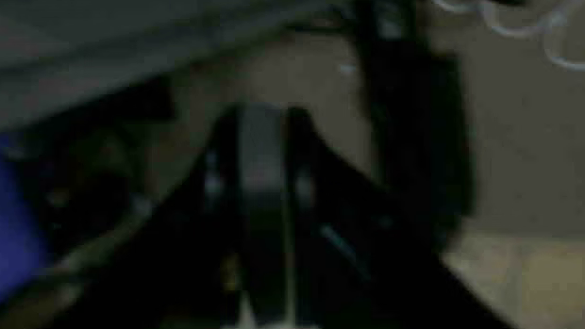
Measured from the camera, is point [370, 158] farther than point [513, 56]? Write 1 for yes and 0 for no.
1

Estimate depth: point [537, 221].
About 0.430 m

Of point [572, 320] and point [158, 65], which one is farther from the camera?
Point [572, 320]

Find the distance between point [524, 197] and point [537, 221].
About 0.023 m

